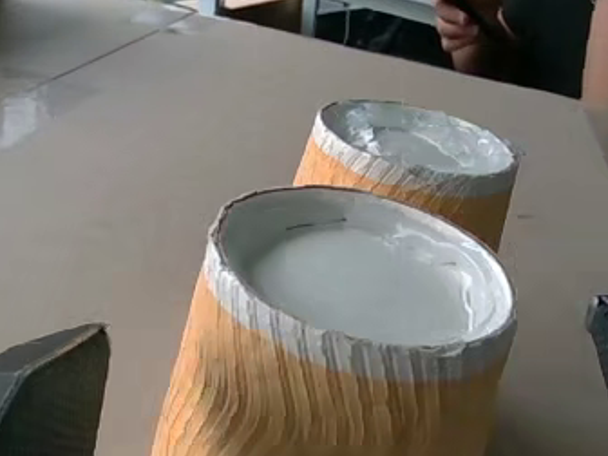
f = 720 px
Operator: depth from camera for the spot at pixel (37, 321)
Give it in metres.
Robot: approx. 0.217 metres
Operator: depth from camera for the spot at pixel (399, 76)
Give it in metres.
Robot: approx. 0.590 metres
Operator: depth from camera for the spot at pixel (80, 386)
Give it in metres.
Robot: approx. 0.096 metres
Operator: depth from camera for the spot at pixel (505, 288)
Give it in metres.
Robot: approx. 0.114 metres
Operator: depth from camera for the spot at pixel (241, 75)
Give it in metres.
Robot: approx. 0.505 metres
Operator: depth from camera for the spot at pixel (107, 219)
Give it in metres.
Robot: approx. 0.285 metres
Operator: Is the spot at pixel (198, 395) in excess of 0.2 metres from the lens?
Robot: no
